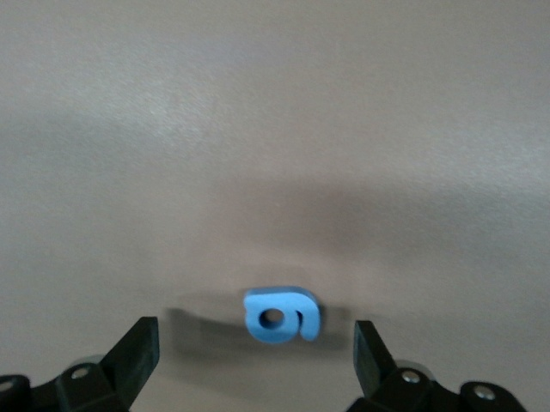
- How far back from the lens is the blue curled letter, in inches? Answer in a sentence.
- Looking through the camera, the blue curled letter is about 5.8 inches away.
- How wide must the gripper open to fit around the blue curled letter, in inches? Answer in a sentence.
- The blue curled letter is roughly 1.3 inches across.
